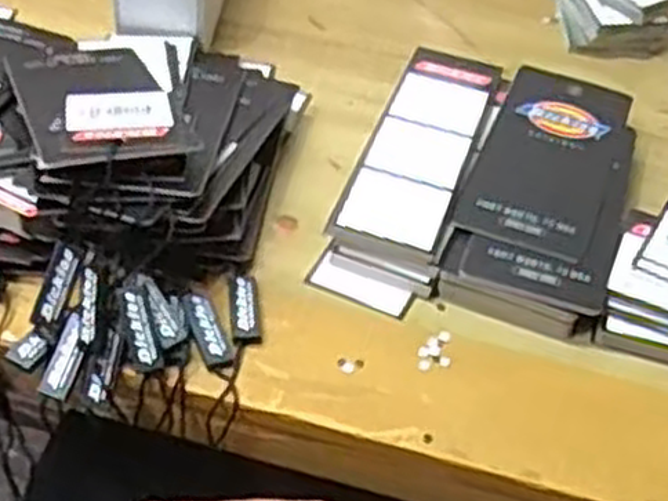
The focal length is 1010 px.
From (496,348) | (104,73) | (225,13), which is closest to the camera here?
(496,348)

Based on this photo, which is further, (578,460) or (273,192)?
(273,192)

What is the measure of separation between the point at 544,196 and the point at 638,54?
0.439 ft

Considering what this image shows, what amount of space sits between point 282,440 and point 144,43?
0.607ft

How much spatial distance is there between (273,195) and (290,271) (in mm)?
42

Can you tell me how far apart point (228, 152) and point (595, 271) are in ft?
0.45

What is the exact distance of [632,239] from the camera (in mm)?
369

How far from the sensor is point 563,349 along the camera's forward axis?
0.34 metres

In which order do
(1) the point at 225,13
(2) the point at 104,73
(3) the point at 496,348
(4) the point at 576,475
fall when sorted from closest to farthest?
(4) the point at 576,475 < (3) the point at 496,348 < (2) the point at 104,73 < (1) the point at 225,13

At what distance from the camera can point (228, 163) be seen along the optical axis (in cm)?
36.0

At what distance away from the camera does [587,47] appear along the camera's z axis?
1.547 feet

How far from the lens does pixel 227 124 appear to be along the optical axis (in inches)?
14.69

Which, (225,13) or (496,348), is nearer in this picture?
(496,348)

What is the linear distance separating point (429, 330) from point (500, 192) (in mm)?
64

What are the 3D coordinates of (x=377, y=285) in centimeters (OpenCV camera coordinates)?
(1.5, 1.2, 35.8)

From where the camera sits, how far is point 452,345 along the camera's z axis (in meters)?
0.34

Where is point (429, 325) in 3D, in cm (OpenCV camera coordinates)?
(3.3, 2.6, 34.8)

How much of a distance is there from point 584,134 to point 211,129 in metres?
0.15

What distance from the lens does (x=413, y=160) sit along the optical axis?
0.38 metres

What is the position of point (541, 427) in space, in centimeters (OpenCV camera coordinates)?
(6.7, 5.7, 31.9)

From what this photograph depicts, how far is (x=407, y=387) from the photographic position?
0.33 meters

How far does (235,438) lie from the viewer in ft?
1.07
